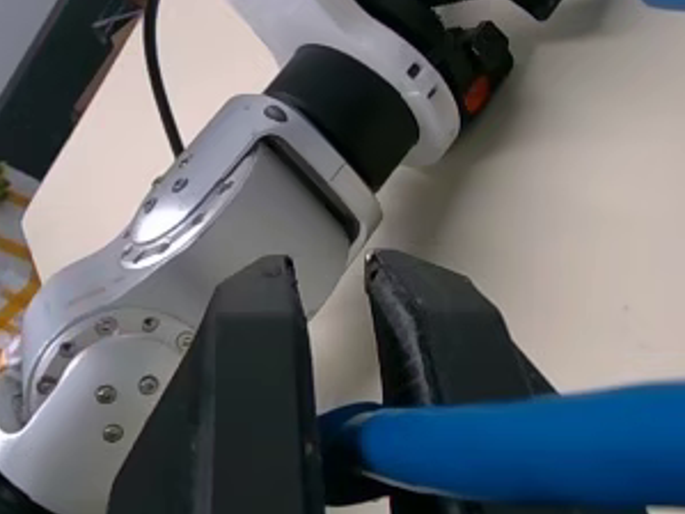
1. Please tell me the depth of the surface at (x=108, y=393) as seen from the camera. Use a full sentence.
Along the camera's viewing axis, the surface at (x=108, y=393) is 24.0 centimetres out.
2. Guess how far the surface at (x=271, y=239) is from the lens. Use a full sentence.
The distance from the camera to the surface at (x=271, y=239) comes out to 24.9 centimetres.
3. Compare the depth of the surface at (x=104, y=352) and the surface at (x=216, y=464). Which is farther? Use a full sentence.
Between the surface at (x=216, y=464) and the surface at (x=104, y=352), the one that lies farther from the camera is the surface at (x=104, y=352).
